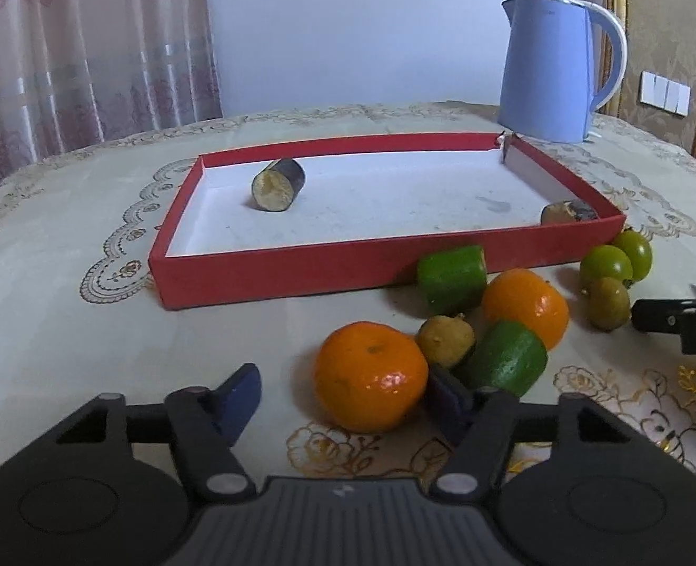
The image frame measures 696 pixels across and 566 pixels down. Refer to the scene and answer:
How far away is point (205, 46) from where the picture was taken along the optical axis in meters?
1.092

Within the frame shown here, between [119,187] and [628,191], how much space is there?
0.572 metres

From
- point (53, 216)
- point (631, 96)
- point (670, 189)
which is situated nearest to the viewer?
point (53, 216)

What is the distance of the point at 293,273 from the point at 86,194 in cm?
33.4

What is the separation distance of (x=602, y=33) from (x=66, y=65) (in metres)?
1.354

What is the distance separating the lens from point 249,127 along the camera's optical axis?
528 mm

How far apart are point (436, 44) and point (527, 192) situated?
0.888m

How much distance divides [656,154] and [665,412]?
0.604m

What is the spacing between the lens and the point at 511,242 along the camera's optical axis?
0.696 feet

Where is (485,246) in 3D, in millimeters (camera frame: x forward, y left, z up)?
(209, -77, 20)

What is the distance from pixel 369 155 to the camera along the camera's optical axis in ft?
1.172

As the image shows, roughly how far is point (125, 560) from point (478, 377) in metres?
0.130

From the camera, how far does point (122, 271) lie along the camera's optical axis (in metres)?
0.242

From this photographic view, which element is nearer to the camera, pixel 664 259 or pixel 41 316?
pixel 41 316

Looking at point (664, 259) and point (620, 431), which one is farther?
point (664, 259)

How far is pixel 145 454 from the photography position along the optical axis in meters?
0.129

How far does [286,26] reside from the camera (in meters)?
1.017

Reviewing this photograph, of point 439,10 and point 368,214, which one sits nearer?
point 368,214

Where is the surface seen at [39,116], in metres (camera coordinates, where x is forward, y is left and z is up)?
(0.634, 0.711, 0.381)

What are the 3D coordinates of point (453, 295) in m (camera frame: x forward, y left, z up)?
(0.186, -0.051, -0.006)

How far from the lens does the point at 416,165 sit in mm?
366

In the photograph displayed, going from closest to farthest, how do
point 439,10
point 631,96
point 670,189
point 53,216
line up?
point 53,216
point 670,189
point 631,96
point 439,10

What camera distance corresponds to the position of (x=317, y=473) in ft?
0.428
